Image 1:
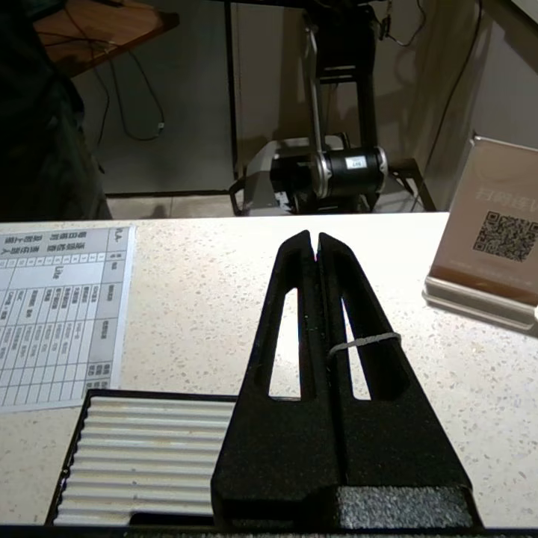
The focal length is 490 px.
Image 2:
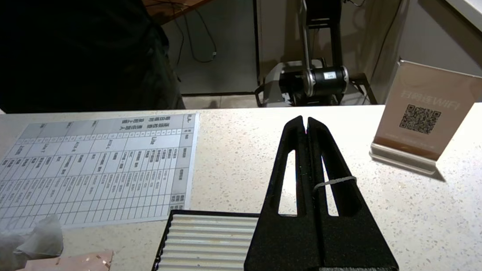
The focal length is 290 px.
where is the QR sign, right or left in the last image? right
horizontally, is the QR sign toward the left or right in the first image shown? right
